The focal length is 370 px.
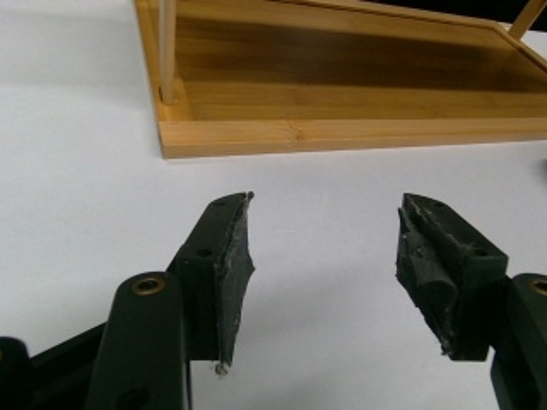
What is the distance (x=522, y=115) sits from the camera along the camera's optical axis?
328 millimetres

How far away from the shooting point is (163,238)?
6.80 inches

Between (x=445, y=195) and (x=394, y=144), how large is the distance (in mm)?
50

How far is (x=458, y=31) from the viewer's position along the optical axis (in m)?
0.433

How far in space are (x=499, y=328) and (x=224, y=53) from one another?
0.260 meters

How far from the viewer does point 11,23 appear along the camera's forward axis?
0.828 feet

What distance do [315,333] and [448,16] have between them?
47.3cm

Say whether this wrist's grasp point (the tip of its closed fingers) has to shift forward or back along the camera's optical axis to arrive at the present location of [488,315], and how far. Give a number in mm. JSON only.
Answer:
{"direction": "back", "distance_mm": 39}

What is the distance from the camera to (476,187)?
251 millimetres

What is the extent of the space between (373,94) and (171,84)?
0.158 meters

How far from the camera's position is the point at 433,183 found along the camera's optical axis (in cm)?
24.3

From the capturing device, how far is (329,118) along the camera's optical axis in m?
0.255

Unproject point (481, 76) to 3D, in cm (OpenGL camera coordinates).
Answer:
(21.2, 13.2, -36.5)

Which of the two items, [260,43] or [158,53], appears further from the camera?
[260,43]

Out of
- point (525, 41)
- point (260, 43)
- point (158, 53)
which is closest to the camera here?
point (158, 53)

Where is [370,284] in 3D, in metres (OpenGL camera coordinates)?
(0.048, -0.039, -0.181)

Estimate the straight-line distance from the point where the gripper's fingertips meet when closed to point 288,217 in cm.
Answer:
8.4

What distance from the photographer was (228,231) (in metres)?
0.086

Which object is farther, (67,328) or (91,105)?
(91,105)

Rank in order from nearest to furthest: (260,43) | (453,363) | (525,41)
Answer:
(453,363) → (260,43) → (525,41)

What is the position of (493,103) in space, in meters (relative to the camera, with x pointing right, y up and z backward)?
(0.203, 0.094, -0.329)

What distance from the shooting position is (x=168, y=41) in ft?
0.633

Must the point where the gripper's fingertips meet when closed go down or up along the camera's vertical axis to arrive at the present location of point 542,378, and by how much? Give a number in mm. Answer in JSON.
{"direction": "down", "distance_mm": 19}

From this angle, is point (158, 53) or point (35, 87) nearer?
point (35, 87)

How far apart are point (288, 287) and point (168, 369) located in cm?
12.0

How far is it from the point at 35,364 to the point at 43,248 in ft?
0.358

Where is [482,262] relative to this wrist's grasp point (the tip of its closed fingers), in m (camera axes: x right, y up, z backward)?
(0.025, -0.004, 0.042)
